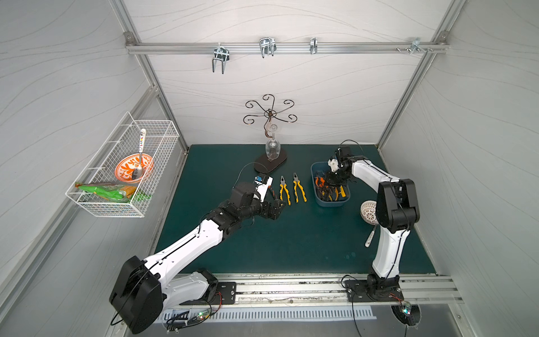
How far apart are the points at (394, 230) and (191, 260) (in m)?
0.538
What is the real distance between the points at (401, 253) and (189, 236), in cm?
60.1
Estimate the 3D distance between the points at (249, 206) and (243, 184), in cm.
7.0
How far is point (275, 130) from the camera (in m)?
0.850
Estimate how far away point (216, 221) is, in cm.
57.4
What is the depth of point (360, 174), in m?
0.701
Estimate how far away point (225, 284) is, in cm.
76.6
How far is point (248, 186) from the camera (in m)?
0.632
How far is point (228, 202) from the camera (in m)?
0.617
